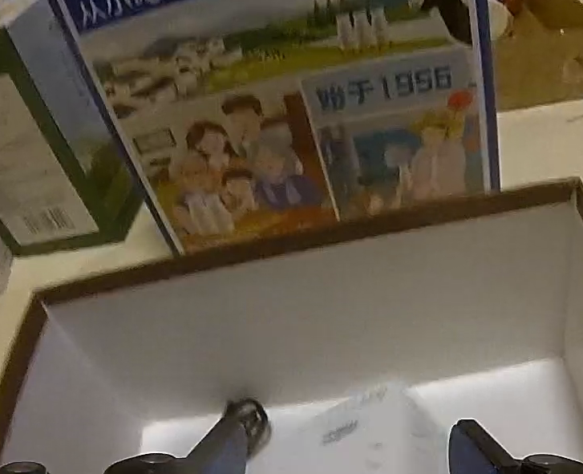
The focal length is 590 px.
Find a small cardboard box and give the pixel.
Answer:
(541, 30)

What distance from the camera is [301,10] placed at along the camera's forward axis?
0.976 ft

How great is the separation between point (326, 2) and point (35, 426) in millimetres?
247

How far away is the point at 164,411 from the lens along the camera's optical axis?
0.324 m

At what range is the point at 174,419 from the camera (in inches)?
12.95

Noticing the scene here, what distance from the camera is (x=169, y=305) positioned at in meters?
0.266

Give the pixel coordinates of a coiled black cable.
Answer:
[246,421]

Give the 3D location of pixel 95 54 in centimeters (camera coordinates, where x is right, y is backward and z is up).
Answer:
(-11.1, -31.5, 10.3)

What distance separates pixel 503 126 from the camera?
0.457m

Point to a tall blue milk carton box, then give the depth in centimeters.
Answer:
[268,54], 31.5 centimeters

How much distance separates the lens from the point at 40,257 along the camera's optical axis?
0.501 metres

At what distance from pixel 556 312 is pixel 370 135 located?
0.150m

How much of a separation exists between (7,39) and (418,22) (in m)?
0.267

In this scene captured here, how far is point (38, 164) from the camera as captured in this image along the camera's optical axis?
1.419 feet

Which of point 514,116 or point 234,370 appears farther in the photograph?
point 514,116

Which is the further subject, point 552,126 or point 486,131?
point 552,126

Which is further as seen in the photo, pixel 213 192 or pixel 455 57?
pixel 213 192

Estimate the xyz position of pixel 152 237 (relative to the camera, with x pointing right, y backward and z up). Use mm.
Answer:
(-111, -471, 0)

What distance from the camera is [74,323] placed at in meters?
0.271

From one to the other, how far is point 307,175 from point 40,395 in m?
0.204
